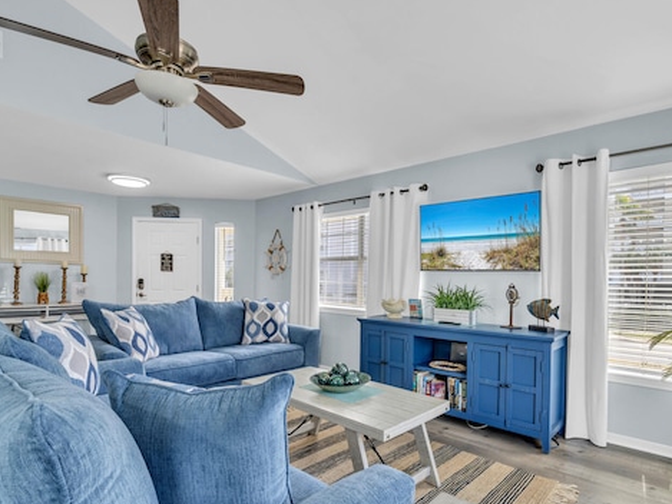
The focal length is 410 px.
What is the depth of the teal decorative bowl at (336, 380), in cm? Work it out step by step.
Endpoints: (310, 380), (369, 380)
Physical size ~ 34.6 cm
Apparent size = 369 - 310 = 59 px
Depth = focal length * physical size / apparent size = 410 * 34.6 / 59 = 240.4 cm
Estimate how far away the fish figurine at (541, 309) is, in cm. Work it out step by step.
Endpoints: (526, 308), (559, 308)
Physical size ~ 24.7 cm
Apparent size = 559 - 526 = 33 px
Depth = focal length * physical size / apparent size = 410 * 24.7 / 33 = 306.9 cm
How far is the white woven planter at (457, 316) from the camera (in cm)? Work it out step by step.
Endpoints: (433, 315), (476, 318)
Physical size ~ 36.7 cm
Apparent size = sqrt((476 - 433)**2 + (318 - 315)**2) = 43 px
Depth = focal length * physical size / apparent size = 410 * 36.7 / 43 = 349.9 cm
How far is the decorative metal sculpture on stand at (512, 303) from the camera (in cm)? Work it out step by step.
Endpoints: (510, 282), (514, 328)
Physical size ~ 36.3 cm
Apparent size = sqrt((514 - 510)**2 + (328 - 282)**2) = 46 px
Depth = focal length * physical size / apparent size = 410 * 36.3 / 46 = 323.5 cm
